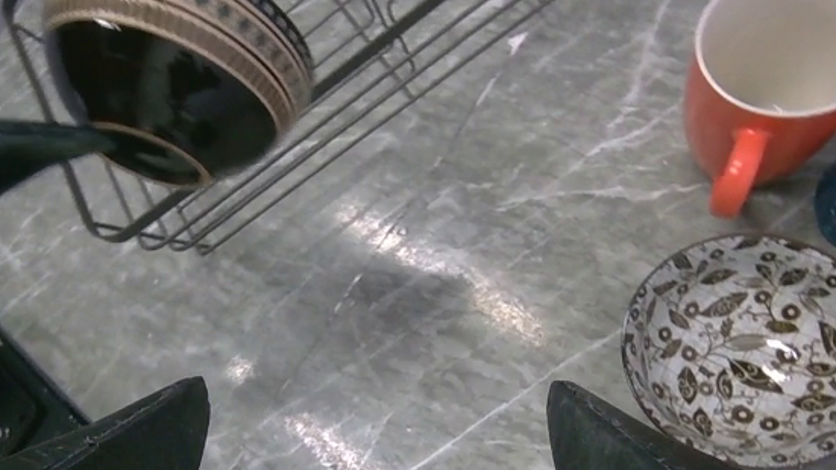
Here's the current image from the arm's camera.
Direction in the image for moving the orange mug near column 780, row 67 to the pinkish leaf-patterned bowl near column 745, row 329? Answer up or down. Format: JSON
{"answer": "down"}

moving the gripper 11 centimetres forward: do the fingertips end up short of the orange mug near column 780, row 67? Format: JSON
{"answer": true}

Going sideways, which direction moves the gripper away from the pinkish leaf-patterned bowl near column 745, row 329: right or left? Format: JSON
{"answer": "left"}

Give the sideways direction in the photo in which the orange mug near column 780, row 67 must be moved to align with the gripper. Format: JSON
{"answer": "left"}

